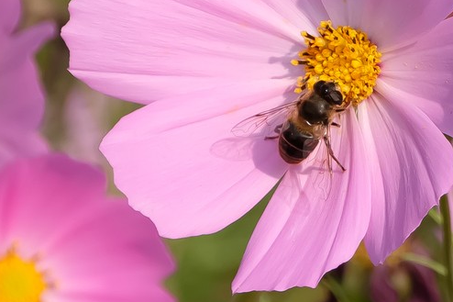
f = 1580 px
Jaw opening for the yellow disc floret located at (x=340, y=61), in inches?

0.5 inches

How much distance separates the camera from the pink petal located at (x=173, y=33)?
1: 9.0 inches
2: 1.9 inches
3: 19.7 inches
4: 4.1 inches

1

